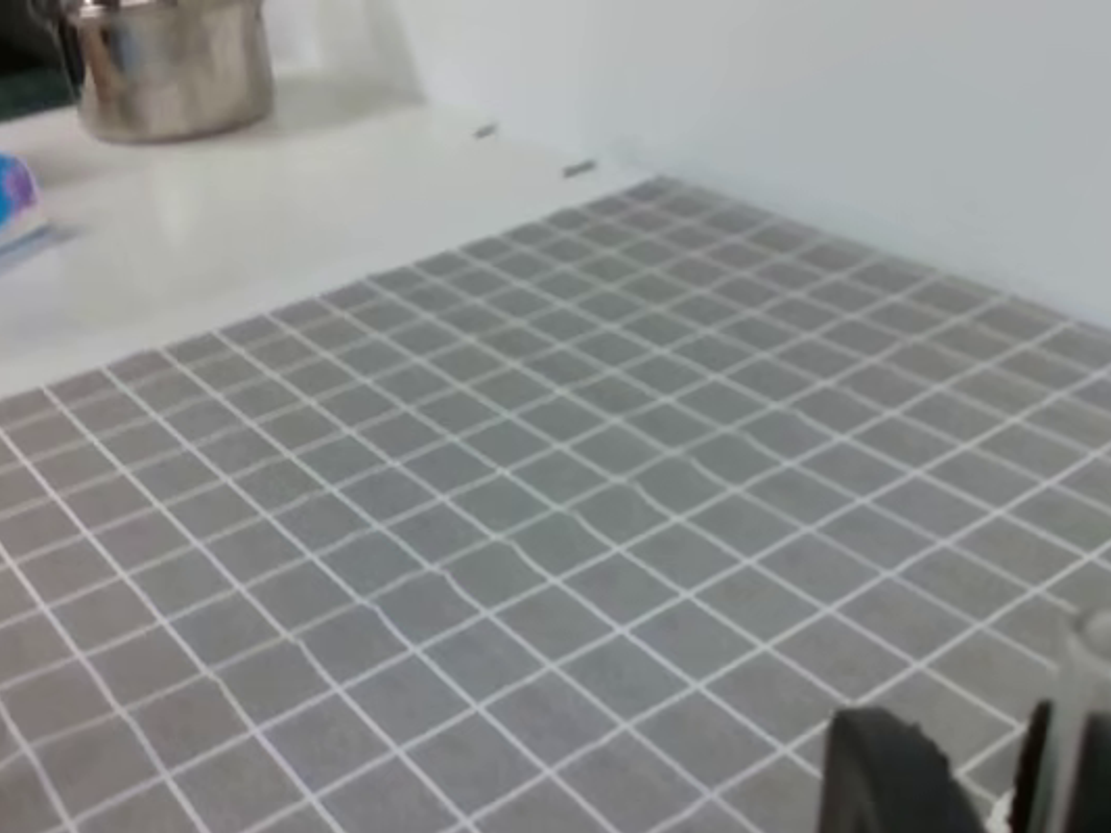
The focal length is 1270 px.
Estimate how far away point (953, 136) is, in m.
0.796
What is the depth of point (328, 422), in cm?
71.5
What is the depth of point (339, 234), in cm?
97.2
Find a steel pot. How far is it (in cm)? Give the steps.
Position in the image: (174, 67)
Opposite edges: (84, 70), (270, 70)
Size in the image = 270 - 84 = 186 px
Physical size ≈ 17.4 cm
Depth = focal length × physical size / size in the image = 1270 × 17.4 / 186 = 118.8 cm
